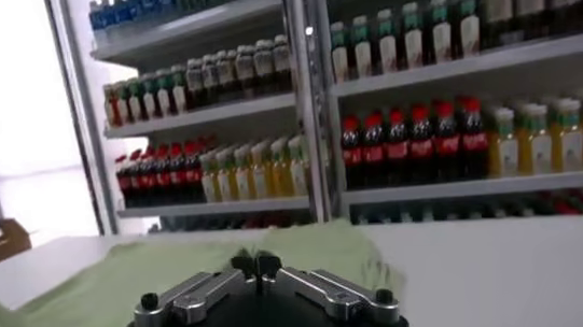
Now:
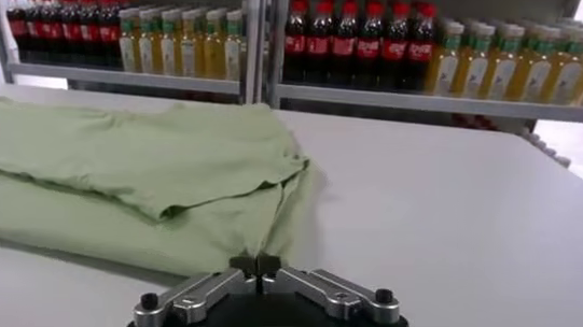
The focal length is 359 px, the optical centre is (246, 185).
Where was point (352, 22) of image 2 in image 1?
[401, 127]
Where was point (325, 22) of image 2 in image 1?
[376, 132]
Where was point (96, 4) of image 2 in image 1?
[181, 153]
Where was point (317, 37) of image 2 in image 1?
[371, 146]
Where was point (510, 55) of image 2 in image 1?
[573, 127]
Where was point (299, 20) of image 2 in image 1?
[352, 136]
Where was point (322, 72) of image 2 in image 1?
[384, 175]
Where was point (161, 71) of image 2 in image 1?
[238, 198]
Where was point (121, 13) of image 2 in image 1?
[201, 157]
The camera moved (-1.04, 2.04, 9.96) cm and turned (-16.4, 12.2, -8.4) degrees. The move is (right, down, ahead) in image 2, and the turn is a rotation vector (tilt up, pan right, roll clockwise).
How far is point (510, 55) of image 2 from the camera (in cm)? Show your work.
In image 1: (573, 127)
Lens distortion: small
Corrected for the turn = (573, 127) rotated by (16.4, -12.2, 8.4) degrees = (481, 73)
Disparity in x = 481 - 510 = -29 px
Pixels from centre = 481 - 246 = 235 px
Depth = (focal length · move right - pixels from centre · move ahead) / disparity = (359 · (-1.04) - 235 · 9.96) / (-29) = (-373.36 - 2340.6) / (-29) = -2713.96 / (-29) = 93.6 cm
